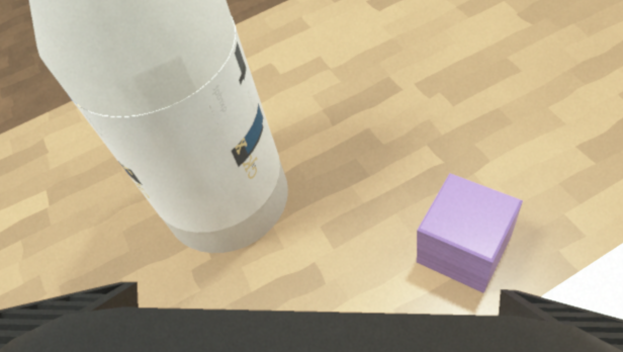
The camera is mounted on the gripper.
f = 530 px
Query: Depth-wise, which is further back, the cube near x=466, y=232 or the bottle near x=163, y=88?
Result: the cube
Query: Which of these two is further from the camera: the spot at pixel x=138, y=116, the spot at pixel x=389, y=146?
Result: the spot at pixel x=389, y=146
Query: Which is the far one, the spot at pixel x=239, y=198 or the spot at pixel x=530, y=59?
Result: the spot at pixel x=530, y=59
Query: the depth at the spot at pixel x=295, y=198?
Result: about 19.2 centimetres
